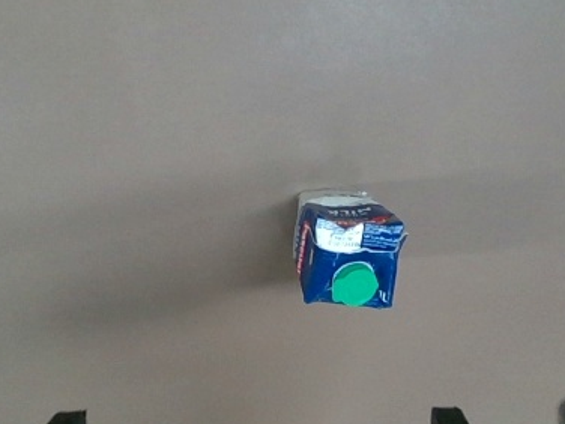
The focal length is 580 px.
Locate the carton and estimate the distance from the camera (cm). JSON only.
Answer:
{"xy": [346, 251], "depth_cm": 41.5}

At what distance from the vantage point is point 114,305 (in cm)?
64.1

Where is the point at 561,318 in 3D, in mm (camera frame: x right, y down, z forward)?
(309, 118, 634)

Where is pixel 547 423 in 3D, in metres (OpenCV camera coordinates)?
(0.307, 0.244, 0.662)

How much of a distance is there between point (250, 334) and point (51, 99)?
0.323 m

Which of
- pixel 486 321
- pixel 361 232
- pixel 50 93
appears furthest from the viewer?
pixel 486 321

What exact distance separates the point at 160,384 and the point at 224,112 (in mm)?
313

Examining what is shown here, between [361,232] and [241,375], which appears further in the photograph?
[241,375]

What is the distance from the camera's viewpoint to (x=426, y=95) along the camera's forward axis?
1.926 ft

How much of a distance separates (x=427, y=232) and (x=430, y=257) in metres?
0.029

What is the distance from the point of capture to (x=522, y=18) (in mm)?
569

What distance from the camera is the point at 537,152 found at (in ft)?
1.957

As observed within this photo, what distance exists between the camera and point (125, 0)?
1.882 ft

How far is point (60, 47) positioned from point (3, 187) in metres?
0.159

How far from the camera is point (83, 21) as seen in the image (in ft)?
1.898

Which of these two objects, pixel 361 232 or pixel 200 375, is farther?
pixel 200 375

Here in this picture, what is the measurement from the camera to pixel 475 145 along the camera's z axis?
0.596 m

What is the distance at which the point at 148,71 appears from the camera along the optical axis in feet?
1.928
